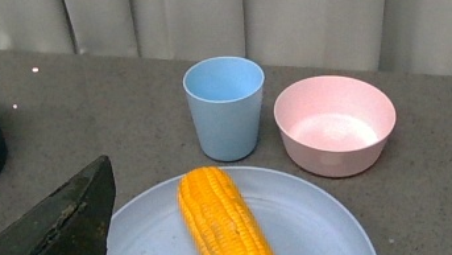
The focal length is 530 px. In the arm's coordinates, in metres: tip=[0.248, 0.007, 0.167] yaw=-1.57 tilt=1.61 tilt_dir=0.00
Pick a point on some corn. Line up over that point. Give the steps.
Corn: at (235, 253)
Spot straight below the gripper: below the image
Gap right in the image ~ -0.044 m
Gap up in the image ~ 0.185 m
Image right, in the arm's axes = (cos(yaw), sin(yaw)) = (cos(-1.57), sin(-1.57)) = (0.001, -1.000)
Image up, in the arm's axes = (-sin(yaw), cos(yaw)) = (1.000, 0.001)
Move = gap right * image right + gap up * image up = -0.044 * (0.001, -1.000) + 0.185 * (1.000, 0.001) = (0.185, 0.044) m
New position = tip + move = (0.248, 0.007) + (0.185, 0.044) = (0.433, 0.051) m
Distance to move = sqrt(0.185**2 + 0.044**2) = 0.190 m
Already lined up (within 0.02 m)? 0.190 >= 0.02, so no
